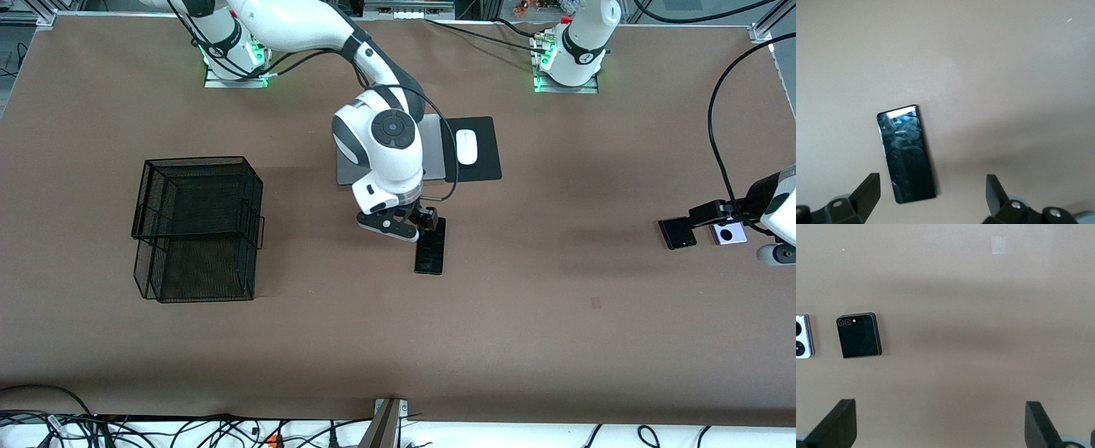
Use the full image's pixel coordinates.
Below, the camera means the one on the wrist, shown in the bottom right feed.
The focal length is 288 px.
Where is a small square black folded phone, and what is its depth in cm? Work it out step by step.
Pixel: (858, 336)
Edge pixels: (855, 314), (862, 356)
Size in pixels = √((862 − 855)² + (356 − 314)²) = 43 px
Physical size ≈ 8.3 cm
Depth = focal length × physical size / size in pixels = 288 × 8.3 / 43 = 55.6 cm
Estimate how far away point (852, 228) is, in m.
0.508
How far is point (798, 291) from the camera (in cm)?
53.8
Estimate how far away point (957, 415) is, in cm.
56.8
